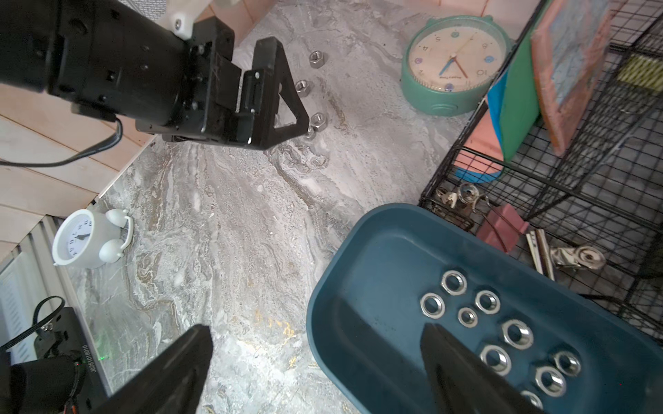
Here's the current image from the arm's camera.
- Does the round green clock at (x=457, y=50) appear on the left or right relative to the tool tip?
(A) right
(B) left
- (A)
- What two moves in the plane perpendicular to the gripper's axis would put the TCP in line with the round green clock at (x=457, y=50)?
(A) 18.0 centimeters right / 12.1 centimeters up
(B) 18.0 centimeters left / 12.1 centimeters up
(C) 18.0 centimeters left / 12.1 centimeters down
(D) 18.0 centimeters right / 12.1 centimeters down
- (A)
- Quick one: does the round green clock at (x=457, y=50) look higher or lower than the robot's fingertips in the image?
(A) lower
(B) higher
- (B)
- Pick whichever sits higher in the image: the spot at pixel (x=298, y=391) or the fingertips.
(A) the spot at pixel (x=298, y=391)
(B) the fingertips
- (B)
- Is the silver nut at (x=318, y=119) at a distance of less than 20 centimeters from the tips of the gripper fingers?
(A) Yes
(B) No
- (B)
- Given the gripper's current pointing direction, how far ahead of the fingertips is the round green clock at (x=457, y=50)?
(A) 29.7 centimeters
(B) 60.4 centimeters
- (A)
